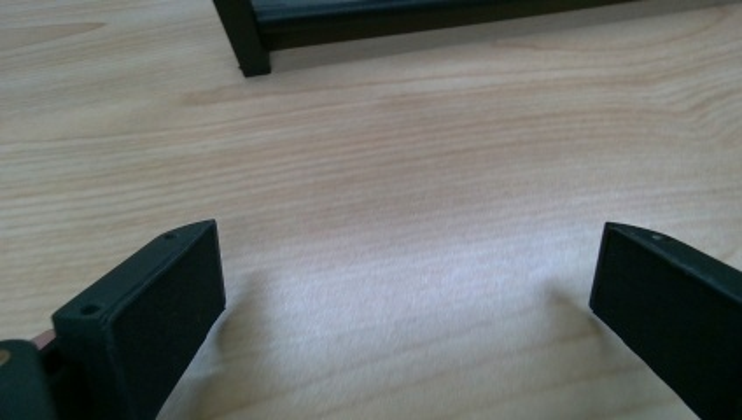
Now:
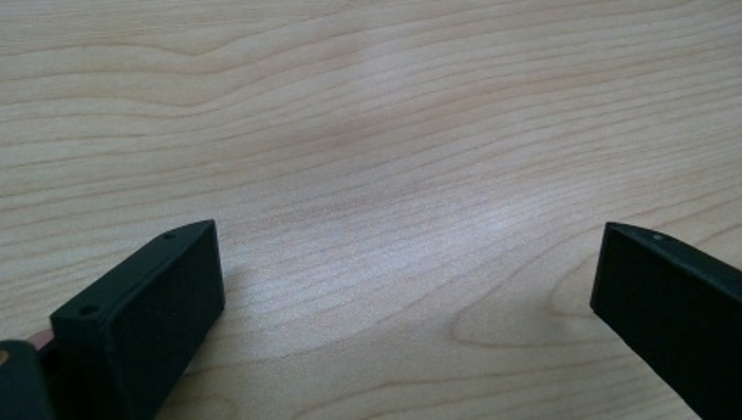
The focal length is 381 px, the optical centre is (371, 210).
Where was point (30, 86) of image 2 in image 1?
out of view
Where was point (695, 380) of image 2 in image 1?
on the gripper
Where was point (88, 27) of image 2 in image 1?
out of view
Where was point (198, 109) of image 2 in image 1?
out of view
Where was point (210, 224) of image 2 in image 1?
on the gripper
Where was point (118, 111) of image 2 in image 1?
out of view
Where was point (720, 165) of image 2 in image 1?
out of view
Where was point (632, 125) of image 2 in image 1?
out of view
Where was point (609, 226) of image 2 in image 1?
on the gripper
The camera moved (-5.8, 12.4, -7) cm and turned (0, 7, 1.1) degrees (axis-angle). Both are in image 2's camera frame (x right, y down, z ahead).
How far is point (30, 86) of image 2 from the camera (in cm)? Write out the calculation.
In image 1: out of view, so can't triangulate
Depth by eye ≈ 12.5 cm
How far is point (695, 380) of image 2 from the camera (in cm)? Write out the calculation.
In image 1: it moves with the camera, so can't triangulate
Depth by eye ≈ 6.4 cm
